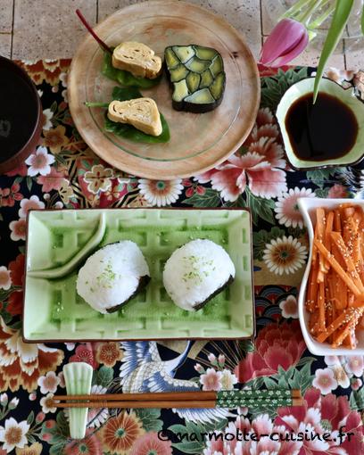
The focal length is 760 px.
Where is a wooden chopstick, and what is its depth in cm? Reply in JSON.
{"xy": [168, 400], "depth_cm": 66.9}
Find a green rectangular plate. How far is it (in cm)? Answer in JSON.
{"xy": [150, 305], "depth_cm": 68.8}
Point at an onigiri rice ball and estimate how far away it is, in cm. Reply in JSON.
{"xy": [112, 276], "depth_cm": 65.2}
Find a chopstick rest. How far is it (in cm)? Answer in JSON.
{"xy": [74, 388], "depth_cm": 67.2}
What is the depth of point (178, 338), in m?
0.67
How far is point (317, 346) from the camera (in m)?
0.67
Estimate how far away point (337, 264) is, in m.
0.67
